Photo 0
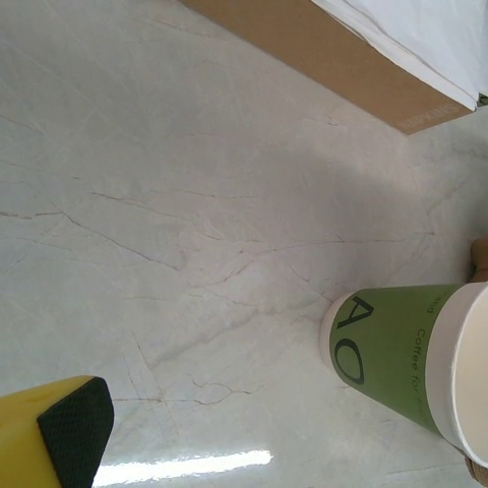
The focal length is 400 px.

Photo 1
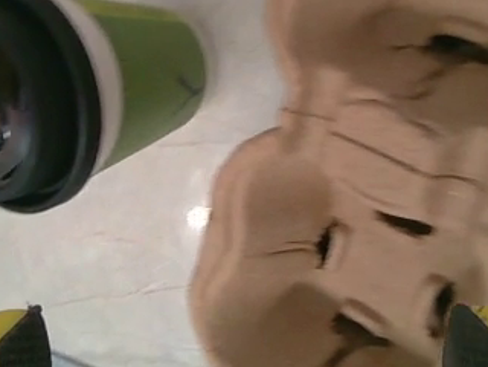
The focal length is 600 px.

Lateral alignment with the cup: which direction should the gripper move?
left
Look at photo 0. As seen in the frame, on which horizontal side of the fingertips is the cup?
right
